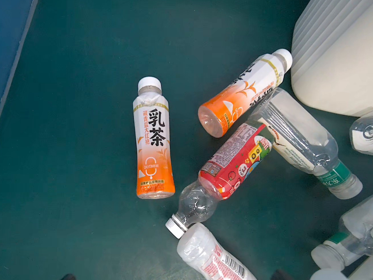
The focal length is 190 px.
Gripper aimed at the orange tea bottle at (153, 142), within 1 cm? no
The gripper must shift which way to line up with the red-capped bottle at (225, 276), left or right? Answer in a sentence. The red-capped bottle at (225, 276) is positioned to the gripper's right.
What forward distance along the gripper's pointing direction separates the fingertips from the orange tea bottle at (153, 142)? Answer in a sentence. Ignoring sideways offset, the orange tea bottle at (153, 142) is ahead of the fingertips along the gripper's axis by 8.5 in.
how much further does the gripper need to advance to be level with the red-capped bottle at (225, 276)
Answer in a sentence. In the pointing direction, the distance still to close between the jaws and the red-capped bottle at (225, 276) is 4.4 in.
